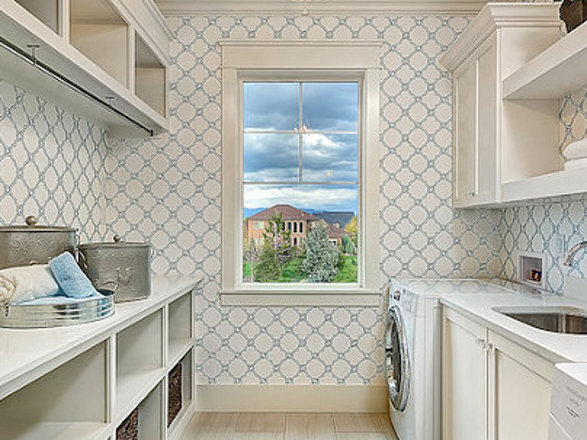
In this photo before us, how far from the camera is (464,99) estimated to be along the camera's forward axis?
3.15m

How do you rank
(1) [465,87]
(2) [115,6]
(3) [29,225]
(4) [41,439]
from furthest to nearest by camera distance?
(1) [465,87] → (2) [115,6] → (3) [29,225] → (4) [41,439]

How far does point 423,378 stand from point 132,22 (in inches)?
92.6

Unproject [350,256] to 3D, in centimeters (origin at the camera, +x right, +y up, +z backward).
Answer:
(40, -25, -356)

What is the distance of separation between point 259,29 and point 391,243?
1670 mm

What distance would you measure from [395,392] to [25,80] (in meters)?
2.44

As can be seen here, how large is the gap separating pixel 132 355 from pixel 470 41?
2.46m

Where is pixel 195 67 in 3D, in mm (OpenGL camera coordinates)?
(-652, 1016, -3489)

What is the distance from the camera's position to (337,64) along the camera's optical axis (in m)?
3.44

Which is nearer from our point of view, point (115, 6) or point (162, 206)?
point (115, 6)

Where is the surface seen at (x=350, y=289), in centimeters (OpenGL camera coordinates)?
(38, -46, -341)

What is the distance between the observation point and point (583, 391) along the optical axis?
1.08 m

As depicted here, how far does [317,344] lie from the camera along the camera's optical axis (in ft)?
11.3

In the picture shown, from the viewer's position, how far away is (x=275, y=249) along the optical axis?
358cm

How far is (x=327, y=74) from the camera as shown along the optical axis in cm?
353

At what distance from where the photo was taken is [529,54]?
8.38 feet

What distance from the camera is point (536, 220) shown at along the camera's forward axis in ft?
9.38

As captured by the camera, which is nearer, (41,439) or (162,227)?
(41,439)

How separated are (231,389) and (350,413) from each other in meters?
0.81

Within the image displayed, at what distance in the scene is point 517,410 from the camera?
1.65m

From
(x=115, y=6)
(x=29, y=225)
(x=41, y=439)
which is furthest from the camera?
(x=115, y=6)

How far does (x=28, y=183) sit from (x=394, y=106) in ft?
7.31
